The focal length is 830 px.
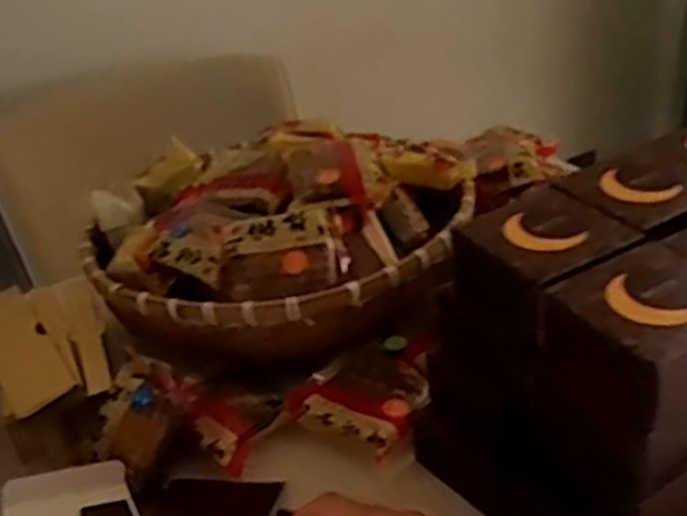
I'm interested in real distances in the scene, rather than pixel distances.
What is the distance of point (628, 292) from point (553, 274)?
0.045 m

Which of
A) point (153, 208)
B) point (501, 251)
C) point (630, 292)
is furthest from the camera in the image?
point (153, 208)

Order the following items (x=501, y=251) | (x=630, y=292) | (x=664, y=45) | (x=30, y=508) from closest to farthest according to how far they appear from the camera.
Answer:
(x=630, y=292) < (x=501, y=251) < (x=30, y=508) < (x=664, y=45)

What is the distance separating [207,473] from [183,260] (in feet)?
0.549

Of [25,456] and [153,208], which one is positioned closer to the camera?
[25,456]

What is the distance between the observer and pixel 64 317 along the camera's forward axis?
73.6 cm

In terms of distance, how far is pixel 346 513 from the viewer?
0.445 m

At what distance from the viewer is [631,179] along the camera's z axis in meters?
0.558

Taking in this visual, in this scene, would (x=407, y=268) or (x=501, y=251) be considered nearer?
(x=501, y=251)

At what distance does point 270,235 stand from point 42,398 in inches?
8.24

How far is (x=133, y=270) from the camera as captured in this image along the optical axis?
2.272ft

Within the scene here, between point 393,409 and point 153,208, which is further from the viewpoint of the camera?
point 153,208

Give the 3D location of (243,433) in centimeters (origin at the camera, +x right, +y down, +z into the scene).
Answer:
(-7.3, 12.9, 60.8)

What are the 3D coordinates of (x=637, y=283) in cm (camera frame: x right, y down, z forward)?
(16.3, 1.4, 45.4)

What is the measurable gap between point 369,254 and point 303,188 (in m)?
0.080

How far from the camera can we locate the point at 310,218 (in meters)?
0.657

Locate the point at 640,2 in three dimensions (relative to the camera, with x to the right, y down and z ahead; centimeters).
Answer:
(67.9, -58.2, 187.5)

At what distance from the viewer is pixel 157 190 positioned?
0.811 m

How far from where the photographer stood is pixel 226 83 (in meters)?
1.180

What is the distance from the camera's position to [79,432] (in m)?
0.649

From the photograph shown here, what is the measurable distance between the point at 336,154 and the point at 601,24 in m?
1.469

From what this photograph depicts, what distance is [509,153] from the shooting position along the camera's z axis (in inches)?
33.78

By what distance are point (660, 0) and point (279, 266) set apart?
1.533 meters
